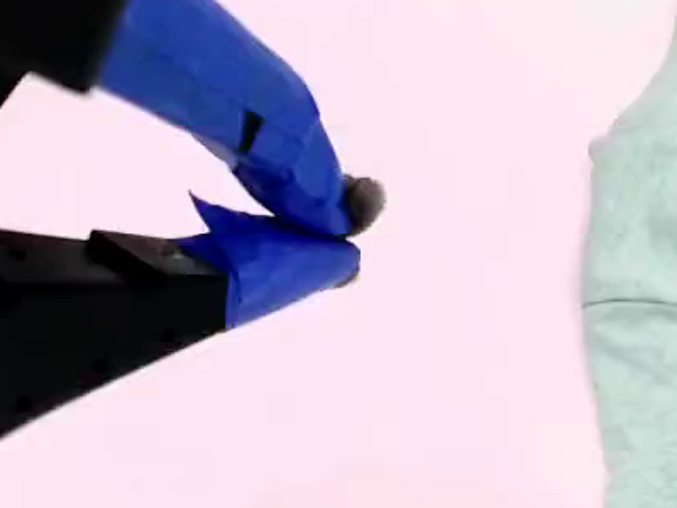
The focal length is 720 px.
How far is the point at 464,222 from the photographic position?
0.750 ft

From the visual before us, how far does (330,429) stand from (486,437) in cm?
6.1

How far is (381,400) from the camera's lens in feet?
0.731

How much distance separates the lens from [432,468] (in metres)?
0.198

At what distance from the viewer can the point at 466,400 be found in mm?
199

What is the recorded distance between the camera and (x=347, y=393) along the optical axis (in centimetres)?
23.5

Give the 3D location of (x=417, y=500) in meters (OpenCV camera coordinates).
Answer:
(0.022, 0.075, 0.197)

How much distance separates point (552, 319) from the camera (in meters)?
0.190

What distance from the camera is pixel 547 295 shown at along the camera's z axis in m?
0.194

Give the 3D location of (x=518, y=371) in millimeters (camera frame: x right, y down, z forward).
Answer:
(49, 35, 191)

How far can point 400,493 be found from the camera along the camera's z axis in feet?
0.664

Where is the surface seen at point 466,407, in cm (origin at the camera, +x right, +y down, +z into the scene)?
(3.6, 4.7, 19.9)

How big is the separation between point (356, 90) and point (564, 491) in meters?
0.198

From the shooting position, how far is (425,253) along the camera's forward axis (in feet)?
0.774
